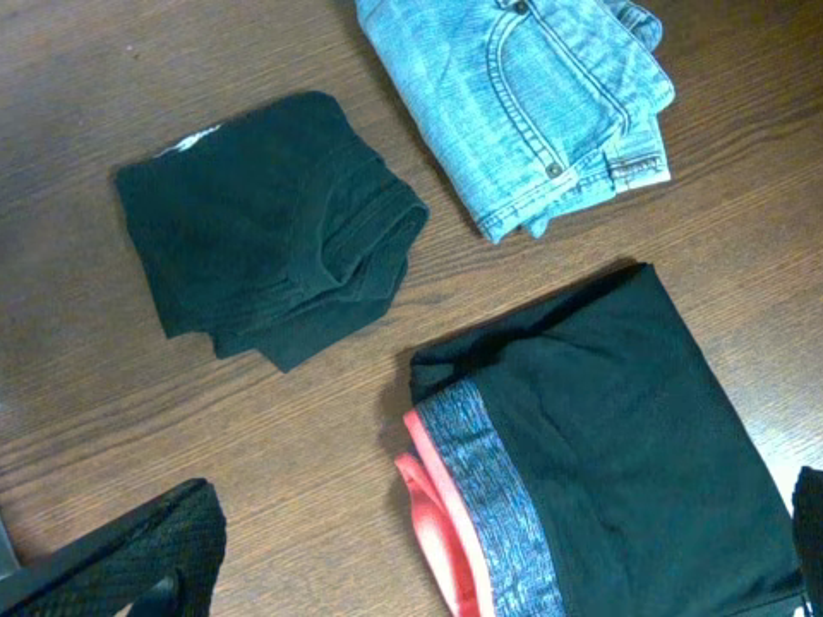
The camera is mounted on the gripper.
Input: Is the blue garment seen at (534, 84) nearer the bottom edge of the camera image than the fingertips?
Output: no
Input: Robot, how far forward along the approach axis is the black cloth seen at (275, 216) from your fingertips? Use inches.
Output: 10.1 inches
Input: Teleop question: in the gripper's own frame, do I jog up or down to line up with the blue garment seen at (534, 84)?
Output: up
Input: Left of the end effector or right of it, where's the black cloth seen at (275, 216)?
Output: left
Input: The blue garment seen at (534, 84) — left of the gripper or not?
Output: no
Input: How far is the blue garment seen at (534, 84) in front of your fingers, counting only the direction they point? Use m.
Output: 0.308 metres
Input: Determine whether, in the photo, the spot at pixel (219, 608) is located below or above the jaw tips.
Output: below
